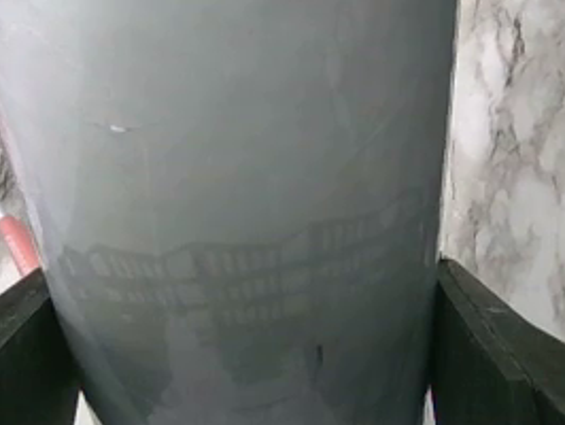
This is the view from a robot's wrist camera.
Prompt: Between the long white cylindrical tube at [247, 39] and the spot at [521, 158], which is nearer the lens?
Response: long white cylindrical tube at [247, 39]

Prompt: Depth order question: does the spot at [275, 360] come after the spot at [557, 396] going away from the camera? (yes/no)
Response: Yes

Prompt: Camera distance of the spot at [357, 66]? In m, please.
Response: 0.088

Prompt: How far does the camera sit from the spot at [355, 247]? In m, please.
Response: 0.102

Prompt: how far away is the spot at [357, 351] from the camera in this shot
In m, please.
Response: 0.113

